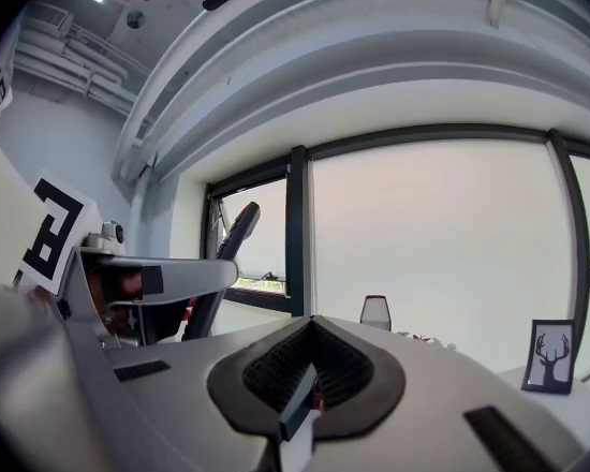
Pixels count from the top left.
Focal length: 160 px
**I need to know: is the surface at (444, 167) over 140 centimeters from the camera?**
Nope.

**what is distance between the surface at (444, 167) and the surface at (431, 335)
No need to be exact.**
80 centimeters.

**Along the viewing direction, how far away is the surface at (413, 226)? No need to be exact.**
63 centimeters.

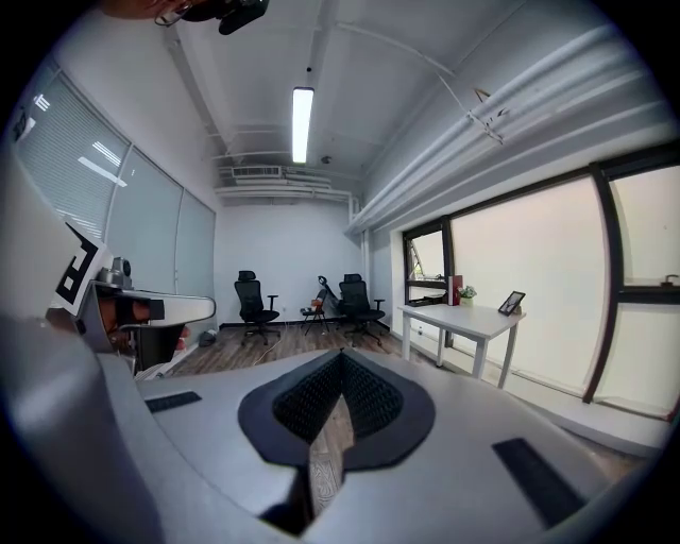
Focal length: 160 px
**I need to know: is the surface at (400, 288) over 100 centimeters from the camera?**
Yep.

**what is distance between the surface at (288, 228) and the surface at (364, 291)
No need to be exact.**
201 centimeters.

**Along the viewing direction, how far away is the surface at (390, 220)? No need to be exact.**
260 centimeters.

